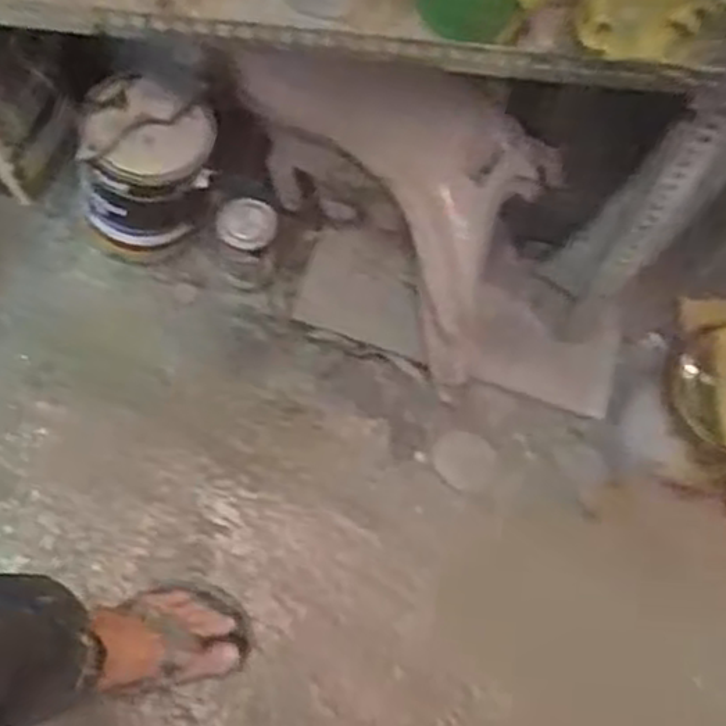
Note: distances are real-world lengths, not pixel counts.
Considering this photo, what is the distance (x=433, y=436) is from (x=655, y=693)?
0.391 metres

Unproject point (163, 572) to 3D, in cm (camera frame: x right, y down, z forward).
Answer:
(-24.6, 25.7, 118.0)

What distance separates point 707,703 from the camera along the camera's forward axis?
3.858 ft

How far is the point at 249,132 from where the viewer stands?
129.2 cm

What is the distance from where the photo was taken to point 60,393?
1.287 metres

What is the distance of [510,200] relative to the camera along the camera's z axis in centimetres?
131.6

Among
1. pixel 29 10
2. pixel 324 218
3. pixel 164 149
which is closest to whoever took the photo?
pixel 29 10

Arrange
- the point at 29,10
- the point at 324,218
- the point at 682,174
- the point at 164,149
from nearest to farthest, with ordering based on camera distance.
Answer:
the point at 29,10 → the point at 682,174 → the point at 164,149 → the point at 324,218

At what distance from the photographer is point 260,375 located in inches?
52.02

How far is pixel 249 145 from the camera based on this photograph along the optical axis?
1.306 metres

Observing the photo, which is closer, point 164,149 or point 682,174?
point 682,174

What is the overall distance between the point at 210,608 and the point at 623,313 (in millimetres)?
677

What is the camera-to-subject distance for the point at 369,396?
131.3cm

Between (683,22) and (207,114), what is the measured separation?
658 millimetres

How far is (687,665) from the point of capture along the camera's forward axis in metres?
1.192

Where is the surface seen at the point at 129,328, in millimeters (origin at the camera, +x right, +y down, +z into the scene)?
(-331, -49, 1341)

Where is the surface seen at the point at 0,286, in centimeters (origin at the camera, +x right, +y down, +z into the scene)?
(-52.0, -10.9, 133.8)

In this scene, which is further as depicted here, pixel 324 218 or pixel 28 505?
pixel 324 218

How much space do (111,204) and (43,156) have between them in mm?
139

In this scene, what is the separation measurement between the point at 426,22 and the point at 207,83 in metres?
0.464

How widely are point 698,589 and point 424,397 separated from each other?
39.7 centimetres

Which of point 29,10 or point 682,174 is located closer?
point 29,10

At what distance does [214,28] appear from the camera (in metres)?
0.876
